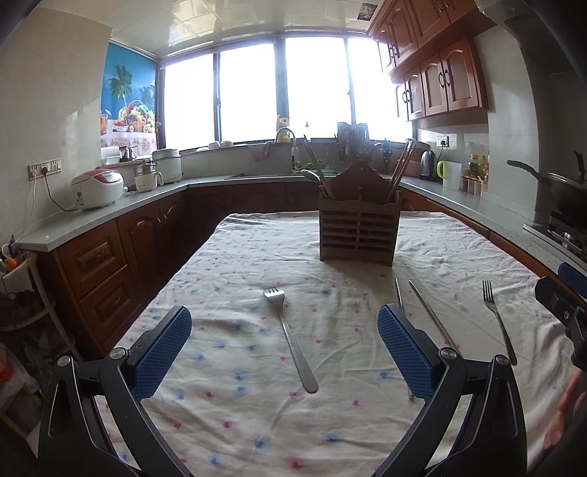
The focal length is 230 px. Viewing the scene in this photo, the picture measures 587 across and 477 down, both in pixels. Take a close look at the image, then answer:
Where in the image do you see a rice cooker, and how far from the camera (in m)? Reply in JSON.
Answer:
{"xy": [97, 187], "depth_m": 0.871}

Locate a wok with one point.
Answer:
(561,187)

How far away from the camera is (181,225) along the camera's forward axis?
146.0 centimetres

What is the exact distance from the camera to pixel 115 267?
0.83 metres

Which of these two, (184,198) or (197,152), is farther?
(197,152)

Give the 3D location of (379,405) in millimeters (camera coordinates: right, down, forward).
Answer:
(86, 146, 148)

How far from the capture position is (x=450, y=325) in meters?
0.22

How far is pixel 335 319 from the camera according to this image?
0.882ft

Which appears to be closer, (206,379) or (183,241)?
(206,379)

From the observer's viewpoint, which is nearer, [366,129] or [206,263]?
[206,263]

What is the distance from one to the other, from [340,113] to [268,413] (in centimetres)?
224.6

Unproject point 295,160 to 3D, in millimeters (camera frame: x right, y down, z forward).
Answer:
(105, -647, 1747)

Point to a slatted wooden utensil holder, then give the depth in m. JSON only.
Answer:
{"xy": [358, 230], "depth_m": 0.386}

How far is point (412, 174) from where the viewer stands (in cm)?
152.2

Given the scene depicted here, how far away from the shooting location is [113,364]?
5.5cm

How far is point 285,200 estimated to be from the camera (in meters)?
1.46

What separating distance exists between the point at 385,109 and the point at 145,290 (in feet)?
8.03

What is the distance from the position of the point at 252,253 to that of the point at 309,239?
139mm

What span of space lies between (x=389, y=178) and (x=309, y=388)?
1470 millimetres

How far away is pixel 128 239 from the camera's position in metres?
0.93
